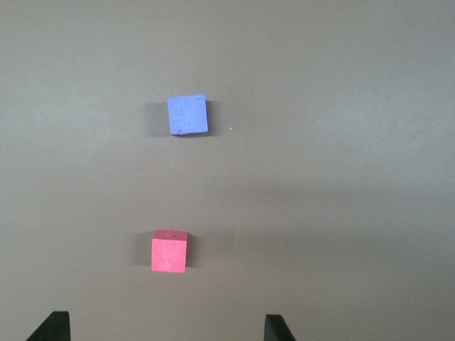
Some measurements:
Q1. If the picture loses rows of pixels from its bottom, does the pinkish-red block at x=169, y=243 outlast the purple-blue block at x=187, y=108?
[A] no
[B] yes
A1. A

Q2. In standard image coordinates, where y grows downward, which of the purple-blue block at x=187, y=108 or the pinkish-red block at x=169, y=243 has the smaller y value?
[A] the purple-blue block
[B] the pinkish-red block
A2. A

